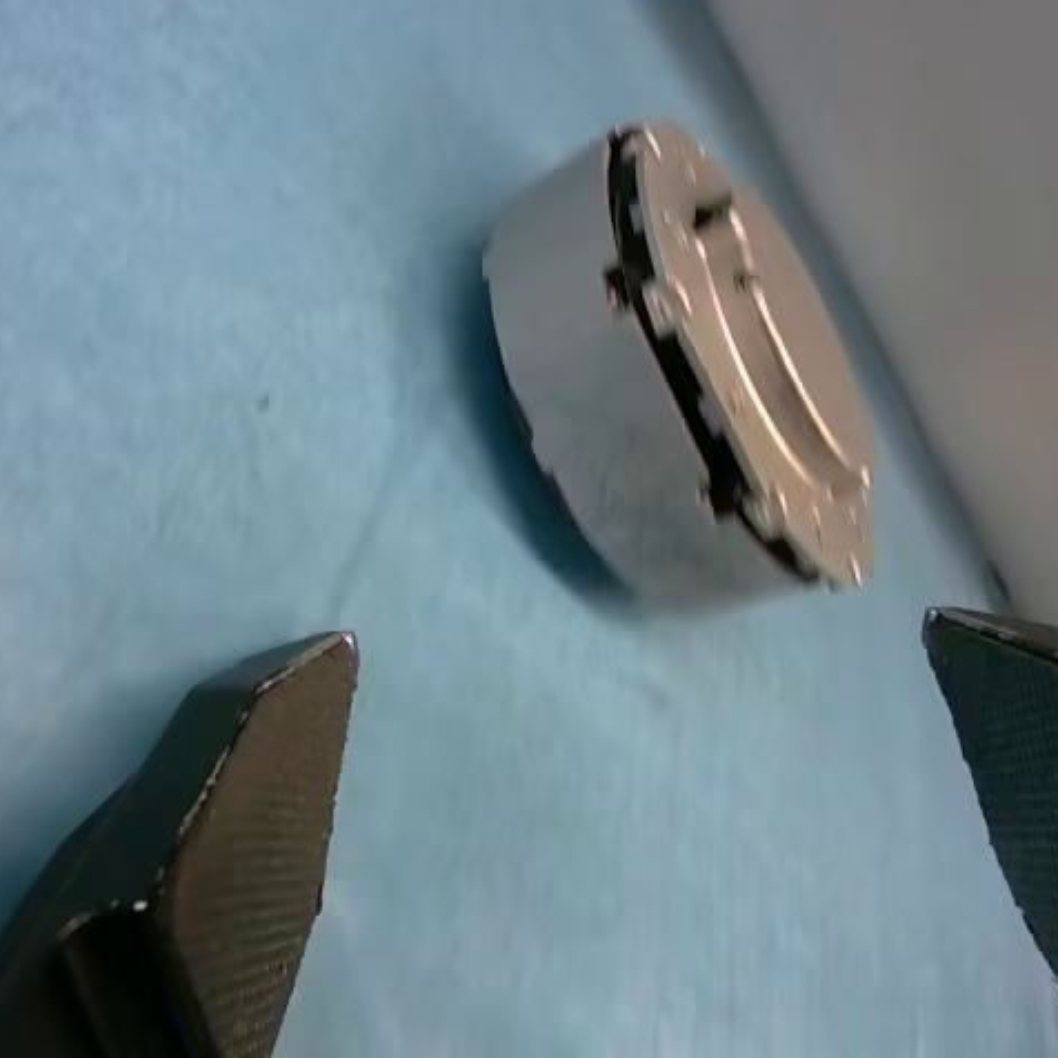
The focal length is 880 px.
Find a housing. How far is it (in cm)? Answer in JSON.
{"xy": [599, 414], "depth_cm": 13.5}
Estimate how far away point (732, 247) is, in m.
0.145
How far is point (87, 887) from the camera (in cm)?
6.0
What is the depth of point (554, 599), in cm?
14.9
